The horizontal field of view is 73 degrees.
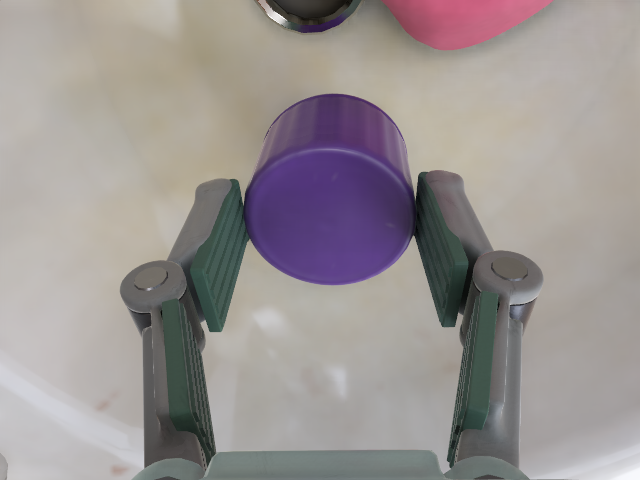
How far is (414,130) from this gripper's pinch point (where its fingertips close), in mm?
99

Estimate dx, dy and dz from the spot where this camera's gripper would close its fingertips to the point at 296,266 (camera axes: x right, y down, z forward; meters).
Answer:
(-0.011, 0.013, 0.016)

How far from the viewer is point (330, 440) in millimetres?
227

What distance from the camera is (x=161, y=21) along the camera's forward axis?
17.9 cm

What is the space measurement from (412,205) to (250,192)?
50 mm

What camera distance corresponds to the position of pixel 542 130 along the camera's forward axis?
193 millimetres

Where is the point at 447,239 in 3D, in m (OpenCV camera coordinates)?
(0.032, 0.000, 0.109)

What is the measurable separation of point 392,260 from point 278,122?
0.206ft

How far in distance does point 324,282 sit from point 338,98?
65mm

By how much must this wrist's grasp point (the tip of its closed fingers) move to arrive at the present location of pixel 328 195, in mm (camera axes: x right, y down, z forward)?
(0, -10, -3)

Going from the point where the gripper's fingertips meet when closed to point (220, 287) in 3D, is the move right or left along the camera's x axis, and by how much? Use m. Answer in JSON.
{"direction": "left", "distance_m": 0.030}

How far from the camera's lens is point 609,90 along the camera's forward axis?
175mm

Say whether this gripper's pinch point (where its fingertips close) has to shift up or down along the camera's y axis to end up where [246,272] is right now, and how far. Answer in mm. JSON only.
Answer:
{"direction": "down", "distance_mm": 22}

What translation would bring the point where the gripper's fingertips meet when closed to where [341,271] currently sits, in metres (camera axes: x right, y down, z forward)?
(0.005, 0.015, 0.016)

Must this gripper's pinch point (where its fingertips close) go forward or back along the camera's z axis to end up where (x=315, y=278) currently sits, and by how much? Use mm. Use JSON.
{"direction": "forward", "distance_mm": 19}

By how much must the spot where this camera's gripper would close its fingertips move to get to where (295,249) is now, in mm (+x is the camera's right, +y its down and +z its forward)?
(-11, 7, 11)

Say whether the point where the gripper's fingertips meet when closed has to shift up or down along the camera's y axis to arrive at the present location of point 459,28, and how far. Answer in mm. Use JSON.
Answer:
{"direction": "up", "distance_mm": 71}

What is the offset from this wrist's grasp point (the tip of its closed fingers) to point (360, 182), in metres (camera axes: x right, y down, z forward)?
(0.009, -0.013, -0.007)

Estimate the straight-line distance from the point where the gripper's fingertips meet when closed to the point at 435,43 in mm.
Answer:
91

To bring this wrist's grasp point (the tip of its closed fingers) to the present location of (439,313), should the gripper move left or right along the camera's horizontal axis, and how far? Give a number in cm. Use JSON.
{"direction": "right", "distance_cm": 2.9}
